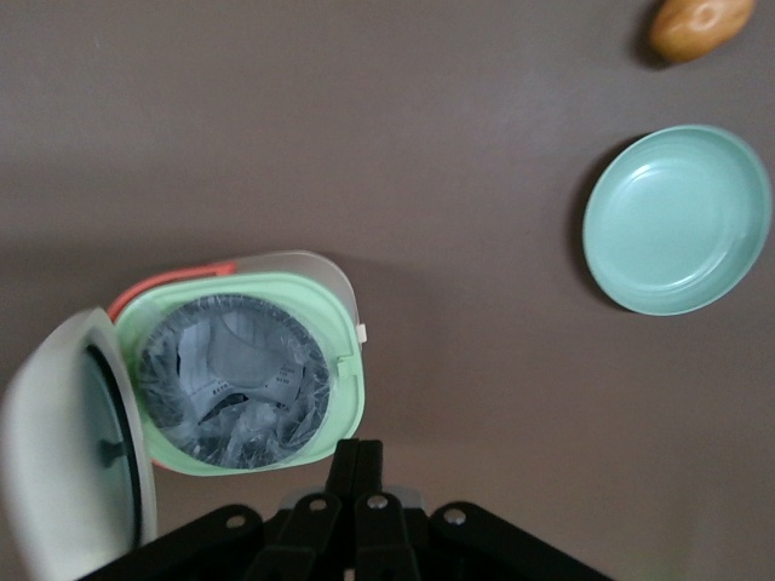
Determine the physical width of the pale green plate @ x=676, y=218.
0.200 meters
